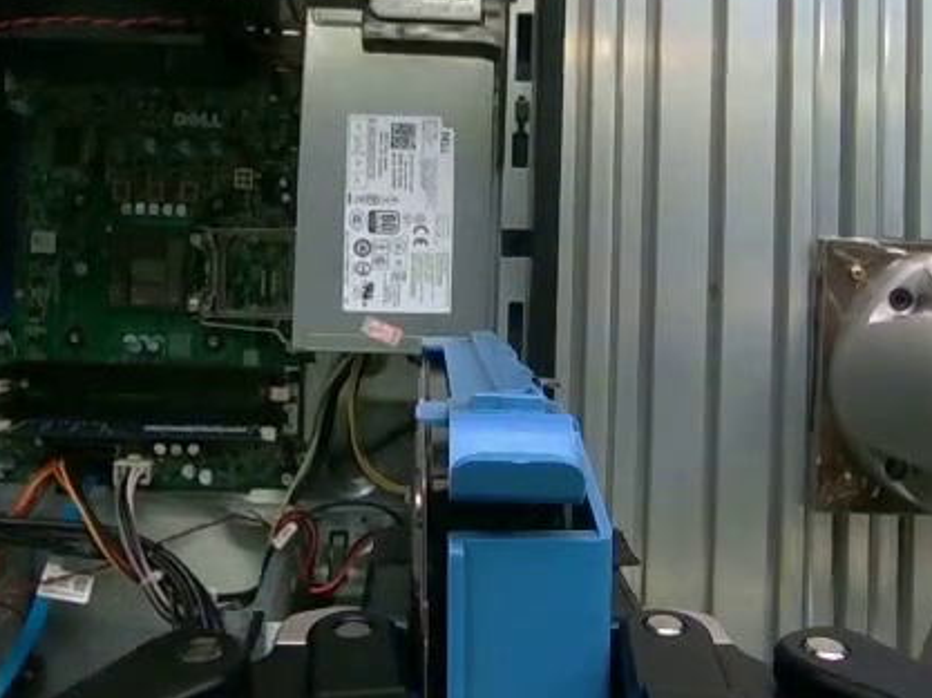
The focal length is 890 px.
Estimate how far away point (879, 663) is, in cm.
10.6
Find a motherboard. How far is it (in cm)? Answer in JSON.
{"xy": [74, 227], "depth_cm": 48.2}
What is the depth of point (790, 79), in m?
0.53
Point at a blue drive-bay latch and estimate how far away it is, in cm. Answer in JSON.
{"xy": [533, 591], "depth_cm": 11.3}
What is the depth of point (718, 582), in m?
0.52
